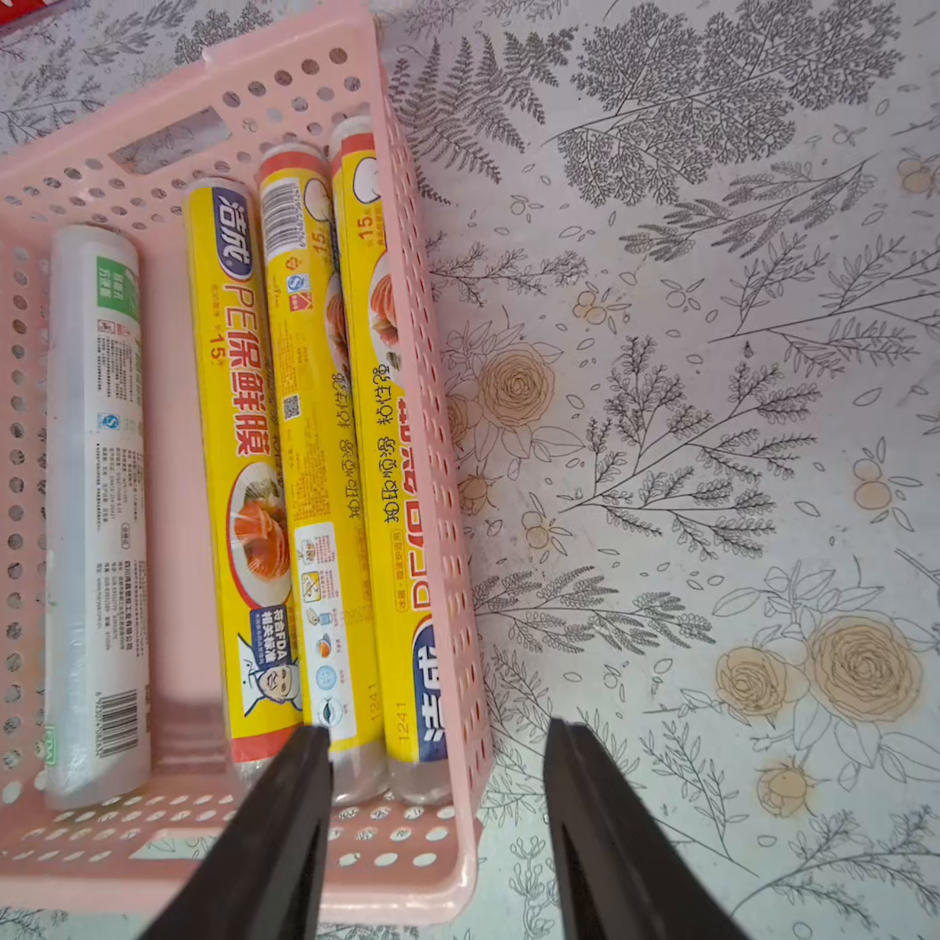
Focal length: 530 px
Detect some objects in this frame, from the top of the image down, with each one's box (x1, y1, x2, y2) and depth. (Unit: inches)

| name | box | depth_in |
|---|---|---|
| yellow plastic wrap roll | [331, 116, 450, 803] | 8.8 |
| yellow plastic wrap roll | [259, 143, 387, 803] | 9.6 |
| yellow plastic wrap roll | [183, 179, 302, 783] | 10.4 |
| white plastic bag roll | [45, 225, 150, 809] | 10.7 |

